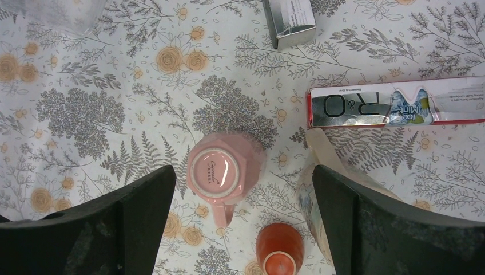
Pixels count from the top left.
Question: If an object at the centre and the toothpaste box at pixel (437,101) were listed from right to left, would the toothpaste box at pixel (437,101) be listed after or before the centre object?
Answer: before

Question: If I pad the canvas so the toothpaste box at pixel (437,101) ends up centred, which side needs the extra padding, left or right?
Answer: right

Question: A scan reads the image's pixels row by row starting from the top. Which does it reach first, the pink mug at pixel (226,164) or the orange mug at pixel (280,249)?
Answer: the pink mug

